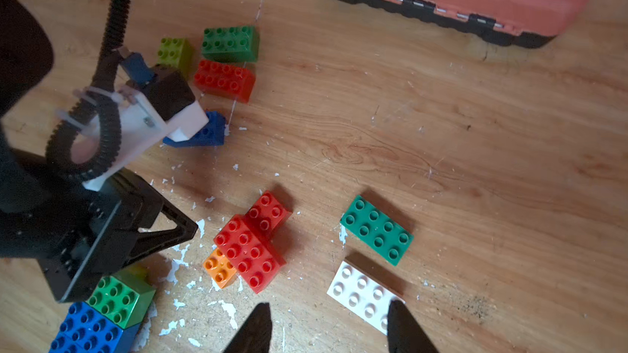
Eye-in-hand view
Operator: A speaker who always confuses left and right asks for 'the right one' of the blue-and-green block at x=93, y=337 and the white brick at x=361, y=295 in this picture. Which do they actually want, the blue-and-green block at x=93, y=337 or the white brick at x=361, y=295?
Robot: the blue-and-green block
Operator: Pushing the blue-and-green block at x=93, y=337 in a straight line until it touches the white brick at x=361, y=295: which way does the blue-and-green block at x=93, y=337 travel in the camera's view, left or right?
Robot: right
